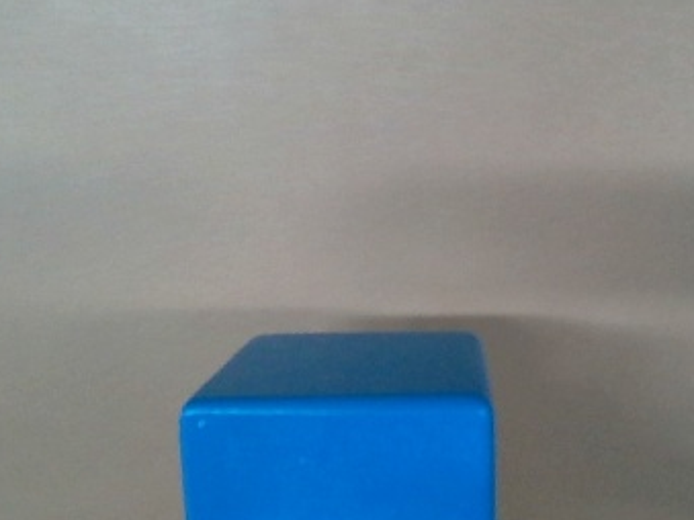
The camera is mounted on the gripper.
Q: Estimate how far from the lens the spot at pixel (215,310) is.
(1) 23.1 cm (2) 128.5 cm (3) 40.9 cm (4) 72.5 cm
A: (1)
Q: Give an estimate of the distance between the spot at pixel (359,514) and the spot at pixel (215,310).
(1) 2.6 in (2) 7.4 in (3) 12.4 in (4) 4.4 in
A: (4)
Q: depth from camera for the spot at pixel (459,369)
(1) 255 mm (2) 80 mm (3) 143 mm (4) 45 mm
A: (3)
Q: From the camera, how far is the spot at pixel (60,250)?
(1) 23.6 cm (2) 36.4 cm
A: (1)
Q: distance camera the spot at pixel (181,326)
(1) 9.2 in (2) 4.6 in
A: (1)
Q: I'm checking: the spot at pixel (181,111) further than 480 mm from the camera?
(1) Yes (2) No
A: (2)
